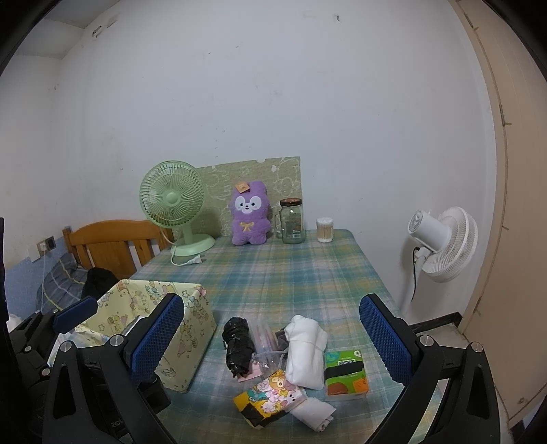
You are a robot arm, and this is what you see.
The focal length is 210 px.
1. Estimate the camera's range to the white rolled cloth at [306, 352]. (in centimetres) Tell me briefly.
Roughly 21.7 centimeters.
2. What's the depth of the cartoon tissue pack at [270, 396] in this frame (centimetres)? Tell me briefly.
Looks like 19.4 centimeters.
3. So how far away from us is the yellow cartoon-print box at [194, 333] in this picture (centimetres)? Tell me briefly.
Estimated at 27.3 centimeters.
